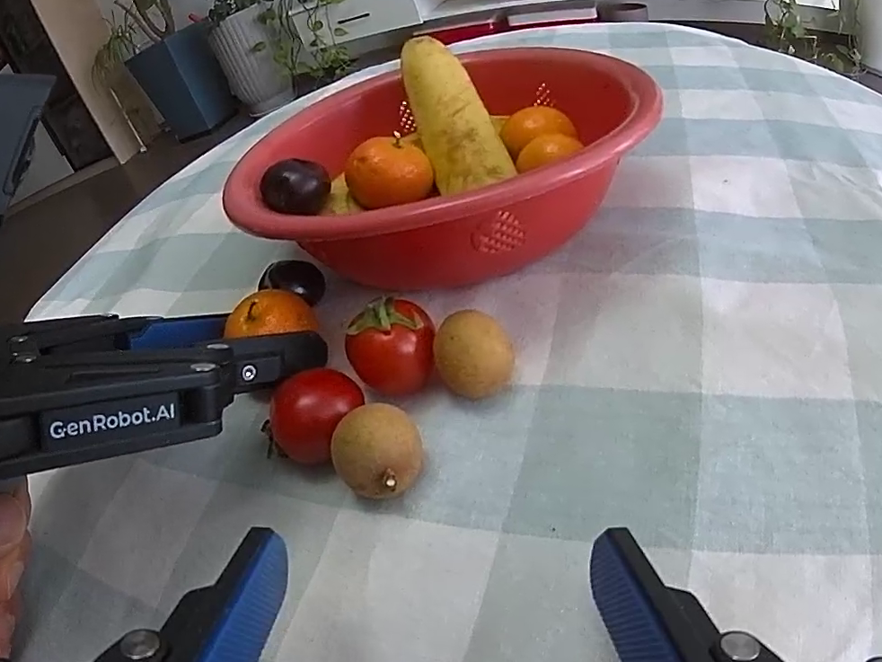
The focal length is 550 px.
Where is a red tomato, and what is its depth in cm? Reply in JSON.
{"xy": [390, 340], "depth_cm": 17.2}
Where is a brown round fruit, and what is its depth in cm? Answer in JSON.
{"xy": [375, 442], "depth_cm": 15.2}
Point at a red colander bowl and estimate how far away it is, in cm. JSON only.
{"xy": [480, 234], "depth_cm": 17.7}
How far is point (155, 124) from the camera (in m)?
2.450
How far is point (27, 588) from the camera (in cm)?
17.9
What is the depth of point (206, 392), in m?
0.139
